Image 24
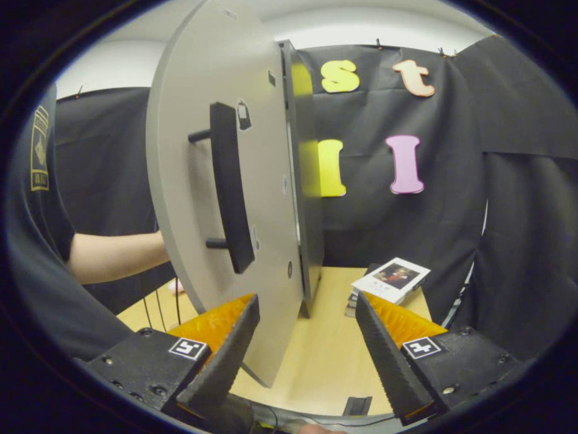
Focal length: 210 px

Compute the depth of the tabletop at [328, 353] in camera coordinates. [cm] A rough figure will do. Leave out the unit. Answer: 38
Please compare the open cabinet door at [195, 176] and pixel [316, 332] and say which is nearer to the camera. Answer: open cabinet door at [195, 176]
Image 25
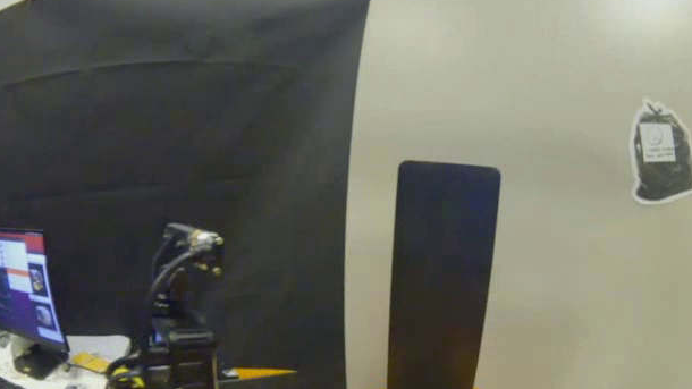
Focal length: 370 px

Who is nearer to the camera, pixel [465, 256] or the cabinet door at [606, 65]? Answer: pixel [465, 256]
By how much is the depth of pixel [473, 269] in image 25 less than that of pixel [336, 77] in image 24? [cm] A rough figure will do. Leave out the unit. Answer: 60
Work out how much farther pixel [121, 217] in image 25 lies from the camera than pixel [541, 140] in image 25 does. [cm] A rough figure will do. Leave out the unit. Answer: 87
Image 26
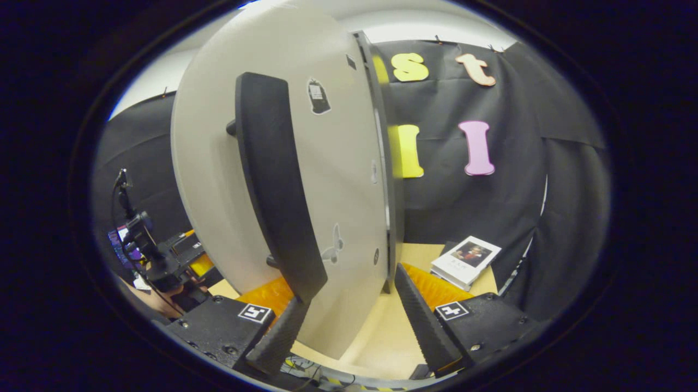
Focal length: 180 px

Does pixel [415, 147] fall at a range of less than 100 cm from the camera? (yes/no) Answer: Yes
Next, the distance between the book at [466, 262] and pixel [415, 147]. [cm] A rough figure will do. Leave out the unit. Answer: 58
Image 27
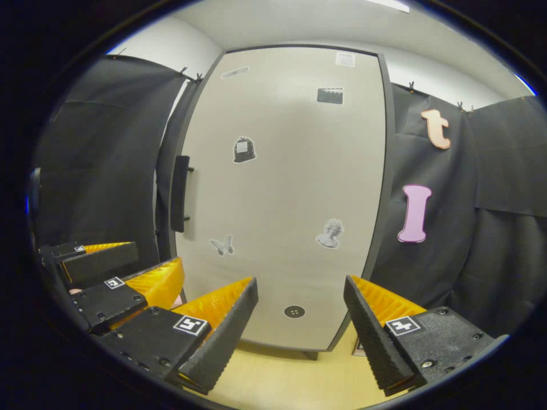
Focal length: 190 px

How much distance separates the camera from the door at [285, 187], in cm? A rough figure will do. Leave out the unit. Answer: 30
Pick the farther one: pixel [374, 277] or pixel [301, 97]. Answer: pixel [374, 277]
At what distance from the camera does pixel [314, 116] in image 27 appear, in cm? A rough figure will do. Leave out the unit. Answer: 28
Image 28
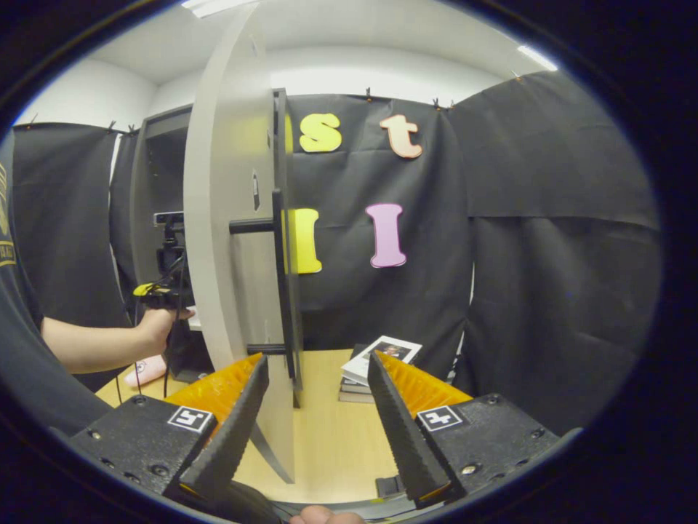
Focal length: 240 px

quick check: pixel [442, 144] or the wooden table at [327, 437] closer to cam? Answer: wooden table at [327, 437]
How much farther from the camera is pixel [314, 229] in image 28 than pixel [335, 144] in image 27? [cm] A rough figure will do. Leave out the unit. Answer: 62
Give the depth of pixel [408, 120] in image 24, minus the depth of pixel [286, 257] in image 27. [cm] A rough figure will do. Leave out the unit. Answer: 34
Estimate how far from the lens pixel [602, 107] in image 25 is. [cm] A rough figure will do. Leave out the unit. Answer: 13
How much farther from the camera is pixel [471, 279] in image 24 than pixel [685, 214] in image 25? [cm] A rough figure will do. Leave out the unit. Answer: 53
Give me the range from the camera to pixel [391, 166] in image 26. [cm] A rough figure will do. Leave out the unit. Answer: 35
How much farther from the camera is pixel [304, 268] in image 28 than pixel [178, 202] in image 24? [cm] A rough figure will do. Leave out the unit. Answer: 77
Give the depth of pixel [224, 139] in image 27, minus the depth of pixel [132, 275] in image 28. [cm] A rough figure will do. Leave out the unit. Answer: -36
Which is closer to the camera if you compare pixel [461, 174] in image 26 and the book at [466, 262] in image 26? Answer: book at [466, 262] in image 26
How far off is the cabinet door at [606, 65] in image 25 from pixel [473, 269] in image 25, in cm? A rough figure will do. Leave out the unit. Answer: 13
